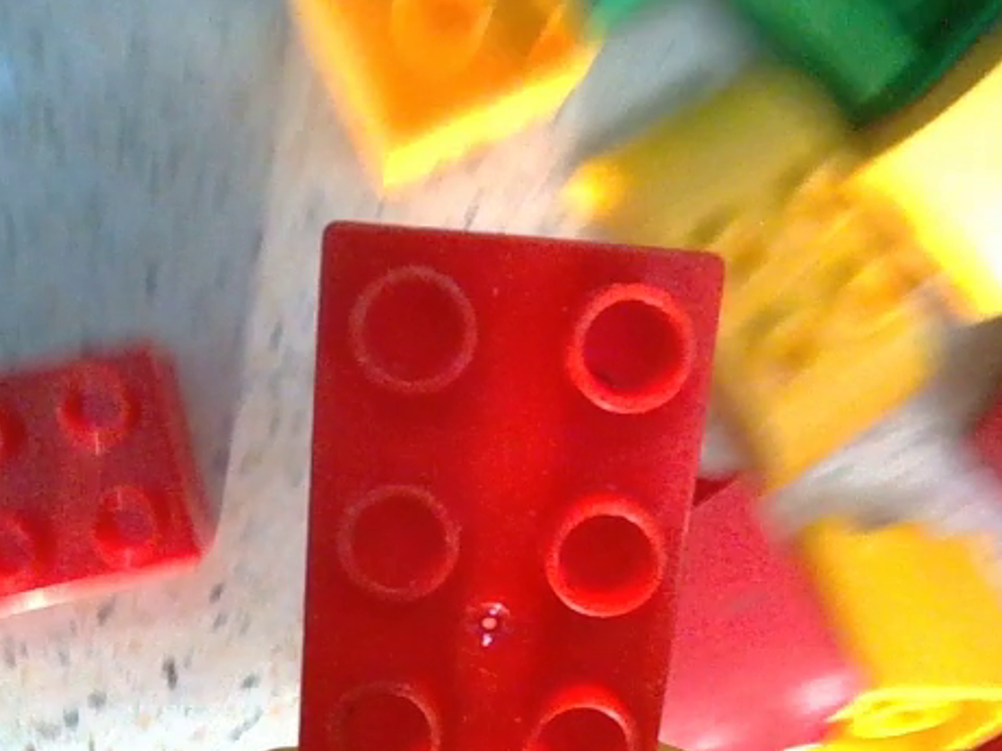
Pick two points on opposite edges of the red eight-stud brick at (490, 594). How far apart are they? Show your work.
True size ≈ 3.0 cm
Edge pixels: (305, 580), (674, 609)
Size in the image = sqrt((674 - 305)^2 + (609 - 580)^2) = 370 px
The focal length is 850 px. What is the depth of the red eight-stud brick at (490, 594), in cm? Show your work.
Distance = focal length * true size / size in the image = 850 * 3.0 / 370 = 6.9 cm
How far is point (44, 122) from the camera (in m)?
0.127
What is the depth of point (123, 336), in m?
0.131
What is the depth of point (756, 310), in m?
0.125
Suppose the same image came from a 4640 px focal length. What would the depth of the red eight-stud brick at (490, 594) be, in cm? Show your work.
Distance = focal length * true size / size in the image = 4640 * 3.0 / 370 = 37.6 cm
